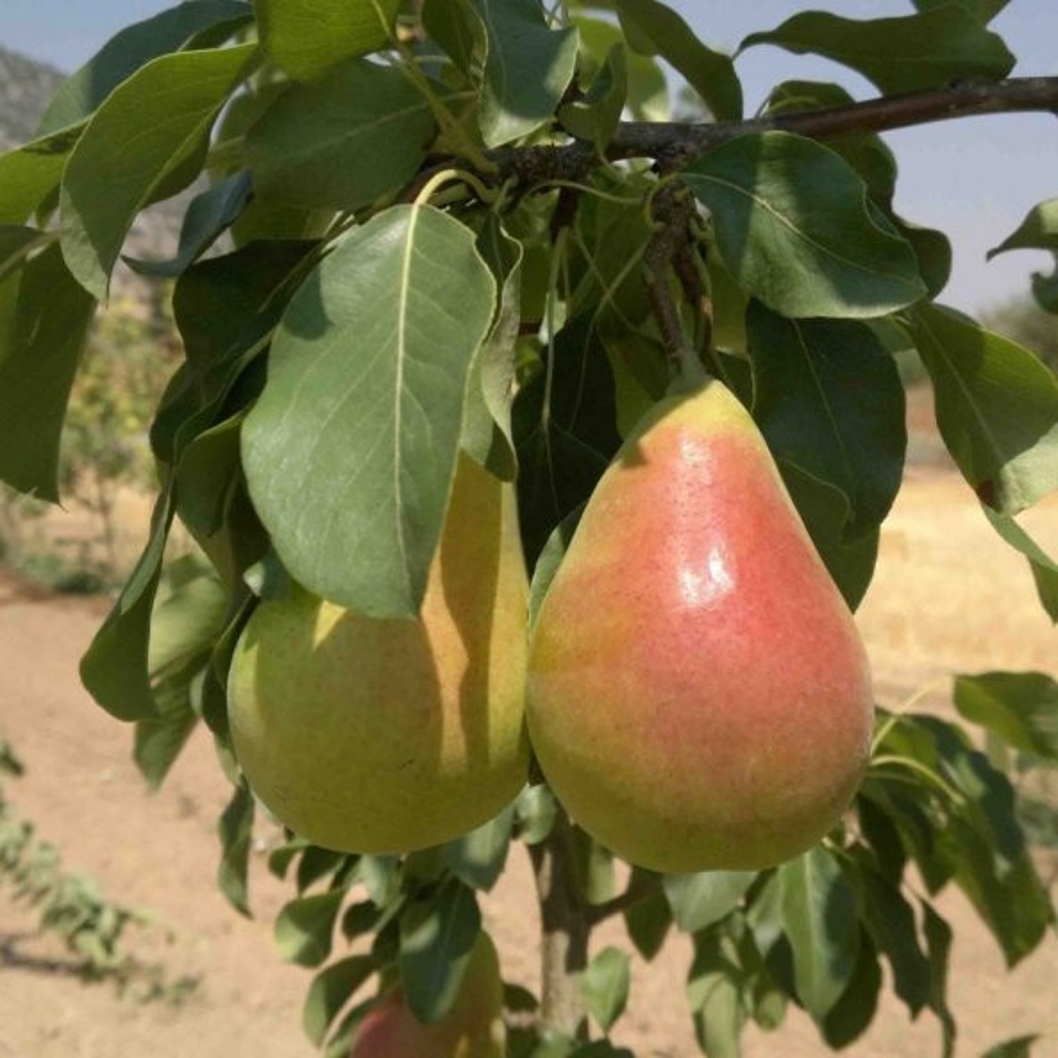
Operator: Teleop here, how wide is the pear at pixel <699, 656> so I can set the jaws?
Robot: 66 millimeters
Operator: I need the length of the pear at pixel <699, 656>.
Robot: 95 millimeters
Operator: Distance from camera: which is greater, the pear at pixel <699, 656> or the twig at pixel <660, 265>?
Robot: the twig
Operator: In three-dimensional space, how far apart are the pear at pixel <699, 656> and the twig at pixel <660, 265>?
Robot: 112 millimeters
